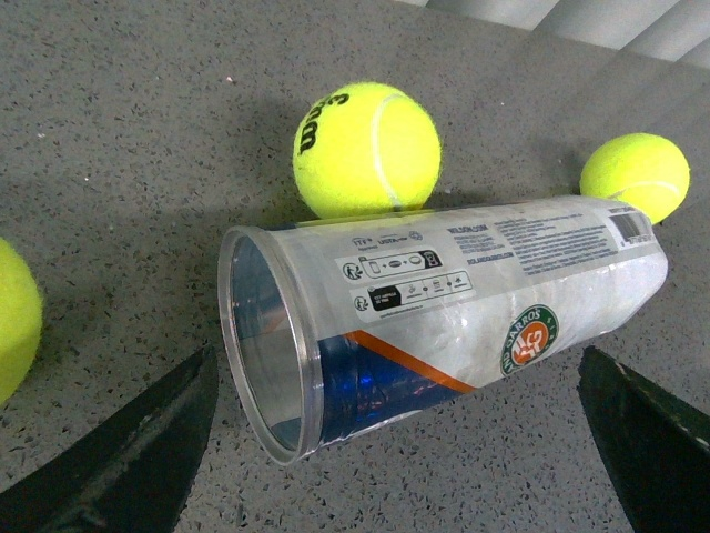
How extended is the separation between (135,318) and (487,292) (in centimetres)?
13.0

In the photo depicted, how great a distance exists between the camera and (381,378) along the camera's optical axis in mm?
127

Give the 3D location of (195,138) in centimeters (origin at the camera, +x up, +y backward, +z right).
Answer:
(6.5, -21.4, -7.7)

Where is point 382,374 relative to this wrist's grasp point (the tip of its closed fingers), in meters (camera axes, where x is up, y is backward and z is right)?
(-0.008, -0.026, -0.001)

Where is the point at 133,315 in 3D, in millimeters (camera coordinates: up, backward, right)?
(-16, -167, -84)

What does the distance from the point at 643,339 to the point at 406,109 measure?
23.5 centimetres

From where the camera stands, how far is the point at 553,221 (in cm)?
19.1

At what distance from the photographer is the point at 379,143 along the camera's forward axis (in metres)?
0.180

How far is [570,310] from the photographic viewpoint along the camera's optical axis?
176mm

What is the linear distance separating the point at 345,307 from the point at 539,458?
0.521 feet

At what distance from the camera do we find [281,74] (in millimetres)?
258

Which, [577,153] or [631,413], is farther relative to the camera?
[577,153]

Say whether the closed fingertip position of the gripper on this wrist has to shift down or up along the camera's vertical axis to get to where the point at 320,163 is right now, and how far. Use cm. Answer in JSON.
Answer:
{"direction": "up", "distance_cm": 6.7}

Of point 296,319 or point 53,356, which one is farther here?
point 53,356

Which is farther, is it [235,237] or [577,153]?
[577,153]

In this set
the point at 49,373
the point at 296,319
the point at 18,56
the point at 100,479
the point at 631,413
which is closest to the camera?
the point at 100,479

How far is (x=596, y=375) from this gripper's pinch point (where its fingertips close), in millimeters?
45

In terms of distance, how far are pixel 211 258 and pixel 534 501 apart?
0.187 metres

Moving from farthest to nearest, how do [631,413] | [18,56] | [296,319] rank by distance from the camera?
[18,56], [296,319], [631,413]

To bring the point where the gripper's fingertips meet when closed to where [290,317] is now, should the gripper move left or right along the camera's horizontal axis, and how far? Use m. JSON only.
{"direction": "left", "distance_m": 0.026}

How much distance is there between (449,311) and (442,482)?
94 millimetres

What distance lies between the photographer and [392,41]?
0.324 m

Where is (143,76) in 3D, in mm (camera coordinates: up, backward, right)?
(97, -217, -104)

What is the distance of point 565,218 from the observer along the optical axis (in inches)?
7.78

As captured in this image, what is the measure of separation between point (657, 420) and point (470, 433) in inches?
5.45

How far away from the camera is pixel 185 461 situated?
0.087 m

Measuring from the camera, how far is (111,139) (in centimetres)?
19.5
